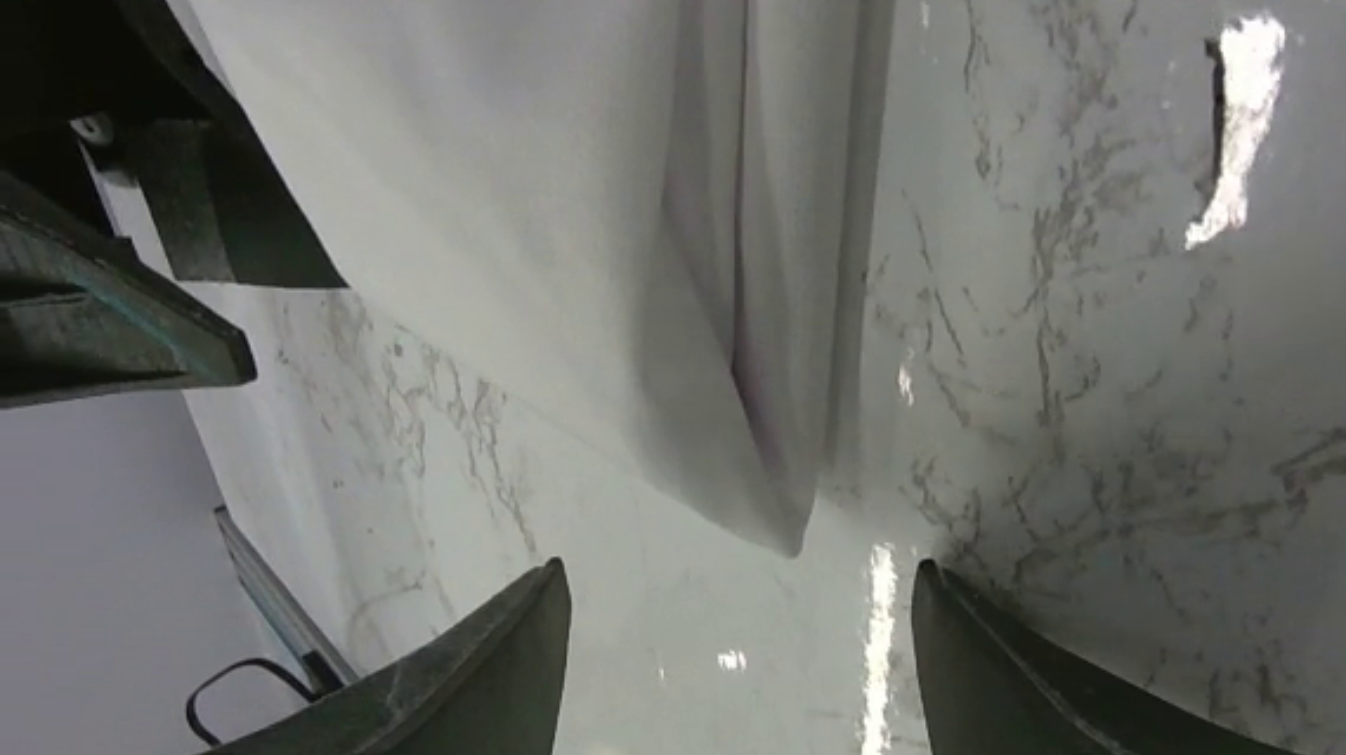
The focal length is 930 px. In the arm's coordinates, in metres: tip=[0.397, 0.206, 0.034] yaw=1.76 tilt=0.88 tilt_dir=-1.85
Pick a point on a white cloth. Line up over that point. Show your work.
White cloth: pixel (657, 128)
Going straight down, the gripper lands at: (844, 529)
Gap right in the image ~ -0.014 m
Gap up in the image ~ 0.069 m
Image right, in the arm's axes = (cos(yaw), sin(yaw)) = (cos(1.76), sin(1.76)) = (-0.188, 0.982)
Image up, in the arm's axes = (-sin(yaw), cos(yaw)) = (-0.982, -0.188)
Move = gap right * image right + gap up * image up = -0.014 * (-0.188, 0.982) + 0.069 * (-0.982, -0.188) = (-0.065, -0.027) m
Goal = tip + move = (0.397, 0.206) + (-0.065, -0.027) = (0.332, 0.179) m
Length of the move = sqrt((-0.065)**2 + (-0.027)**2) = 0.070 m
Lined up before moving (within 0.02 m)? 0.070 >= 0.02, so no
